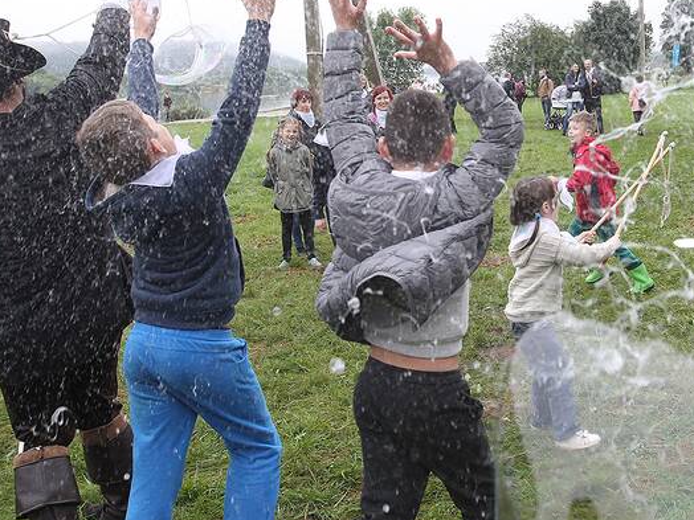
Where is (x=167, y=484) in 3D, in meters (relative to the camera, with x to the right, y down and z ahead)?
(-0.68, 0.88, 3.49)

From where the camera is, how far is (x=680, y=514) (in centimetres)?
231

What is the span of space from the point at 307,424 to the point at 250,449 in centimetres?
205

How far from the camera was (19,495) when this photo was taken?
4017 millimetres

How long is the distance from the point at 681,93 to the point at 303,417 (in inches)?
310

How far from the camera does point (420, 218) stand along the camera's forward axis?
8.99 feet

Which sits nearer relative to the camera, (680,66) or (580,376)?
(580,376)

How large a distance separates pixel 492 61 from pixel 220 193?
35581mm

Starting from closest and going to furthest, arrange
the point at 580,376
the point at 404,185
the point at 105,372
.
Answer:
1. the point at 404,185
2. the point at 580,376
3. the point at 105,372

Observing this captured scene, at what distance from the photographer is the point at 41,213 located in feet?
12.2

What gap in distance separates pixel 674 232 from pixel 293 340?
16.3ft

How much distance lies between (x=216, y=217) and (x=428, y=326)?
0.99 m

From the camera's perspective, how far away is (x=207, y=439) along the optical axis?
5632 mm

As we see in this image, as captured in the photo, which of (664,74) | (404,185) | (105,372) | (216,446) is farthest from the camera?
(664,74)

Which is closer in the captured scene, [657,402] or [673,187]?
[657,402]

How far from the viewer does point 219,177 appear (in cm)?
314

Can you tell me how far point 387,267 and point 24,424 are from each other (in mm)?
2192

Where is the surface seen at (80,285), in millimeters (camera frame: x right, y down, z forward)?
(-1142, 96, 3853)

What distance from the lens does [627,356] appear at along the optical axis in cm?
336

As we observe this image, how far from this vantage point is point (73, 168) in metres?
3.77

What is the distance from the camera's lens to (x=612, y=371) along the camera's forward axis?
3.27 meters

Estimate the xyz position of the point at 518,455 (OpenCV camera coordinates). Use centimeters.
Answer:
(60, 68, 284)

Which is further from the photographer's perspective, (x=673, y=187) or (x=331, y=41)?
(x=673, y=187)
